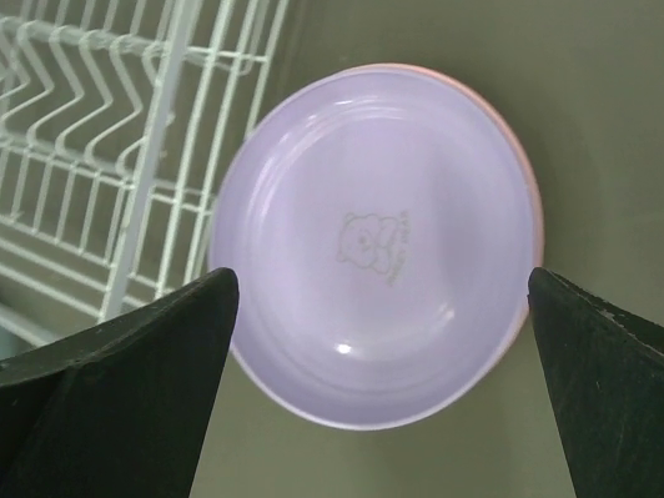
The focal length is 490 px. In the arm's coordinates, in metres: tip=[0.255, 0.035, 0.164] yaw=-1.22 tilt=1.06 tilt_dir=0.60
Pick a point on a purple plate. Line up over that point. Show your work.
Purple plate: at (376, 229)
Where the gripper would land: (476, 278)
Gap right in the image ≈ -0.064 m
Gap up in the image ≈ 0.030 m
Image right, in the arm's axes = (cos(yaw), sin(yaw)) = (cos(-1.22), sin(-1.22)) = (0.344, -0.939)
Image up, in the arm's axes = (-sin(yaw), cos(yaw)) = (0.939, 0.344)
Move = gap right × image right + gap up × image up = -0.064 × (0.344, -0.939) + 0.030 × (0.939, 0.344) = (0.006, 0.070) m
Goal = tip + move = (0.255, 0.035) + (0.006, 0.070) = (0.261, 0.105) m
Distance to move = √(0.006² + 0.070²) = 0.070 m
Lined up before the move (within 0.02 m)? 0.070 ≥ 0.02, so no
